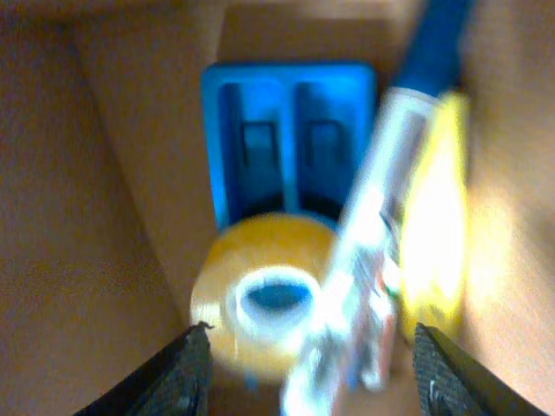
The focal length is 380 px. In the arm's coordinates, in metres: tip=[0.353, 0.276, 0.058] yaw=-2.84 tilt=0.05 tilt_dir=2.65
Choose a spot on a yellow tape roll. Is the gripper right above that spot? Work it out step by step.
Yellow tape roll: pixel (269, 252)
Going straight down, the gripper lands at: (311, 280)
Gap right in the picture ≈ -0.013 m
Gap up in the picture ≈ 0.008 m
Picture right, in the arm's axes = (cos(yaw), sin(yaw)) = (cos(-2.84), sin(-2.84)) = (-0.955, -0.297)
Picture up, in the arm's axes = (-sin(yaw), cos(yaw)) = (0.297, -0.955)
Move = gap right × picture right + gap up × picture up = -0.013 × (-0.955, -0.297) + 0.008 × (0.297, -0.955) = (0.015, -0.004) m
New position = tip + move = (0.353, 0.276) + (0.015, -0.004) = (0.368, 0.272) m
Distance to move = √(0.015² + (-0.004)²) = 0.016 m
Lined up (within 0.02 m)? 0.016 < 0.02, so yes
